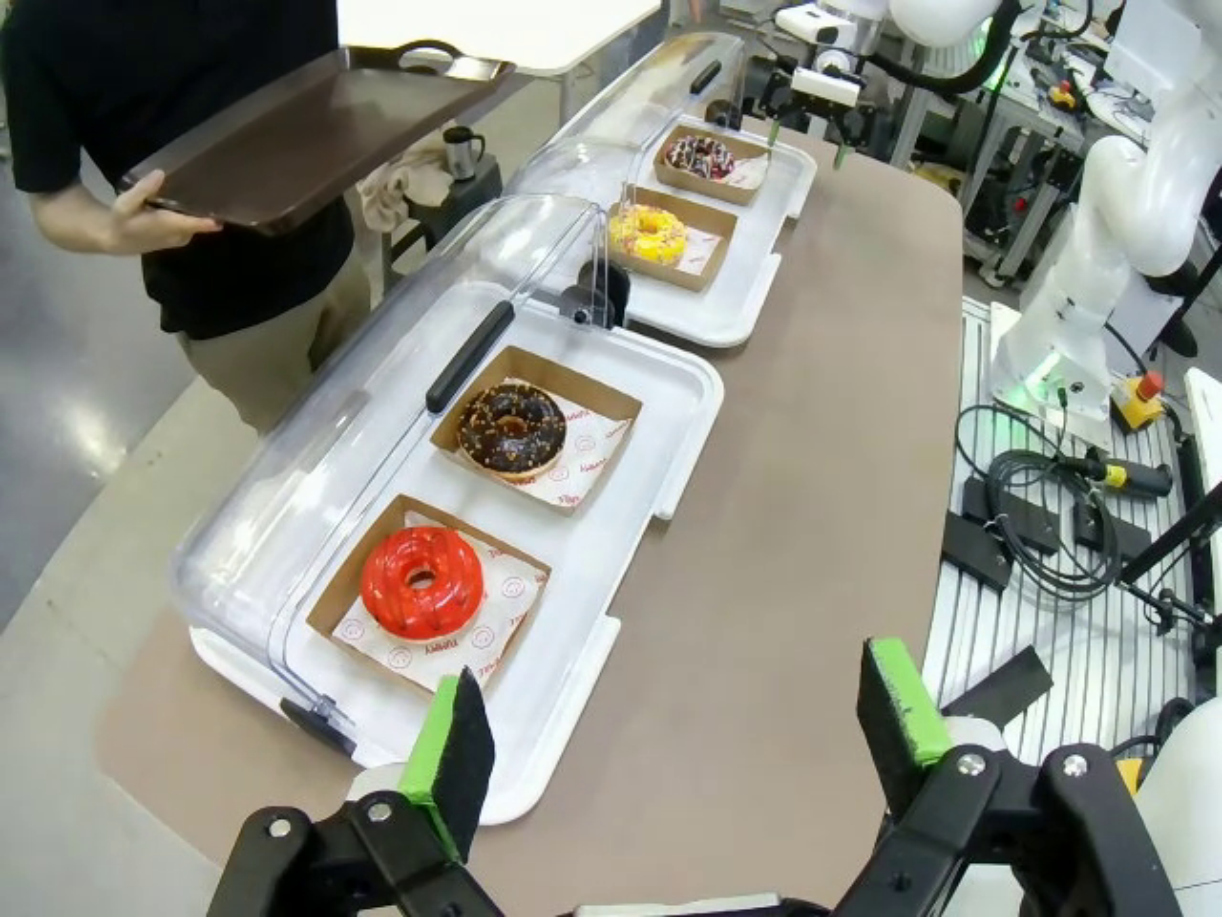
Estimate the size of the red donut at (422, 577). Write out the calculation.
True size ≈ 9.1 cm
Opposite edges: (361, 584), (482, 584)
Size in pixels = 482 - 361 = 121 px
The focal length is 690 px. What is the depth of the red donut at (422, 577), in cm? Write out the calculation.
Distance = focal length × true size / size in pixels = 690 × 9.1 / 121 = 51.9 cm
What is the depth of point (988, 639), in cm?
70.0
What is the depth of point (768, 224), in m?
0.82
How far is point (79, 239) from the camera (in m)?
0.52
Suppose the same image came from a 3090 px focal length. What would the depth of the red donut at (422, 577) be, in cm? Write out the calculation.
Distance = focal length × true size / size in pixels = 3090 × 9.1 / 121 = 232.4 cm
